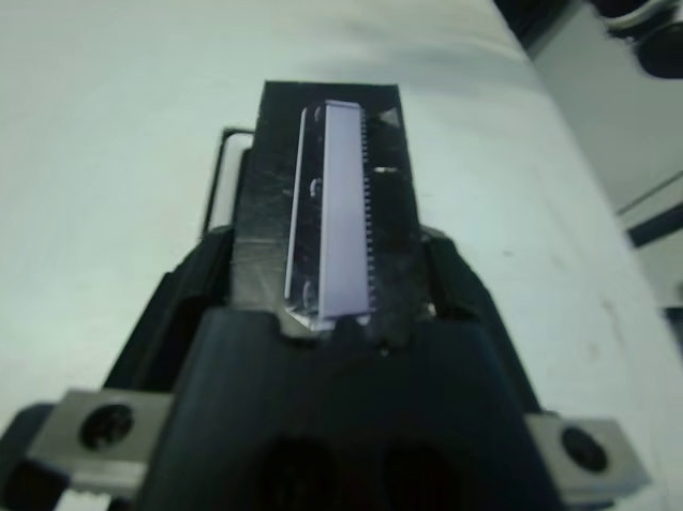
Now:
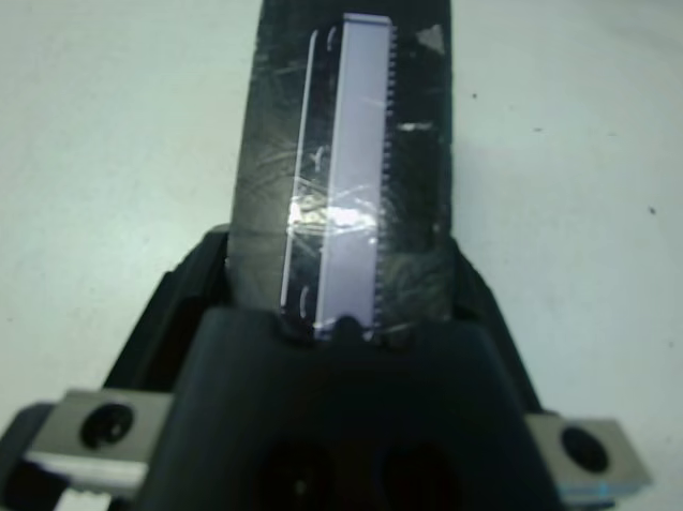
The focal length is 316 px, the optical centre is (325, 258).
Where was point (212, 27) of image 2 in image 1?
[179, 142]
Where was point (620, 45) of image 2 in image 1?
[475, 148]
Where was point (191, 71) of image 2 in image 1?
[161, 172]
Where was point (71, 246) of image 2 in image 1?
[56, 302]
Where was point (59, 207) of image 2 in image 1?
[48, 272]
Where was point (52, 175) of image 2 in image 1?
[44, 248]
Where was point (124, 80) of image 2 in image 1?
[108, 179]
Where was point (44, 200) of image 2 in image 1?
[36, 267]
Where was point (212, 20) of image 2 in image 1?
[179, 138]
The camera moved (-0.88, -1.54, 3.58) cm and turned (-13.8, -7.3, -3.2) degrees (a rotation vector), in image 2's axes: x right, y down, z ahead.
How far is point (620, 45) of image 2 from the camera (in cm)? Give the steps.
Match in image 1: (475, 148)
Lens distortion: too large to triangulate
Depth: about 15.6 cm
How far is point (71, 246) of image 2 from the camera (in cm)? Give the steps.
Match in image 1: (56, 302)
Lens distortion: small
Without the rotation = (56, 302) rotated by (13.8, 7.3, 3.2) degrees = (119, 212)
Disparity in x = 119 - 71 = 48 px
Pixels from centre = 119 - 325 = -206 px
Depth = (focal length * move right - pixels from centre * move ahead) / disparity = (316 * (-0.88) - (-206) * 3.58) / 48 = (-278.08 - (-737.48)) / 48 = 459.4 / 48 = 9.6 cm
